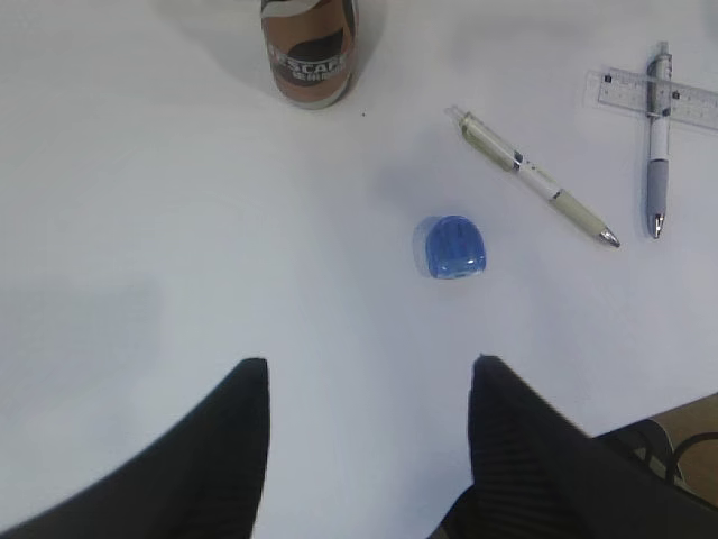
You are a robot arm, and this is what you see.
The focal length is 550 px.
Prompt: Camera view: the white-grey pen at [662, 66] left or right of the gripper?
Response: Right

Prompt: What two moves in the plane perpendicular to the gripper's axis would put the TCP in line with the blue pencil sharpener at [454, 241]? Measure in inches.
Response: Right: 2 inches, down: 2 inches

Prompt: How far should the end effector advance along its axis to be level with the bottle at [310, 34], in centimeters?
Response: 22 centimeters

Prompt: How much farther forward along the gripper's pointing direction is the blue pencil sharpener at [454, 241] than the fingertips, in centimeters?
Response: 23 centimeters

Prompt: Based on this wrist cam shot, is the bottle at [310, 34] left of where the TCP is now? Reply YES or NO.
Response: YES

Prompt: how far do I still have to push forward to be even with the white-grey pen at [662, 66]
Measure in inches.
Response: 13 inches

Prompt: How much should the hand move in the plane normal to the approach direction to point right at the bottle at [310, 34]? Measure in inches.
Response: Left: 1 inch, up: 3 inches

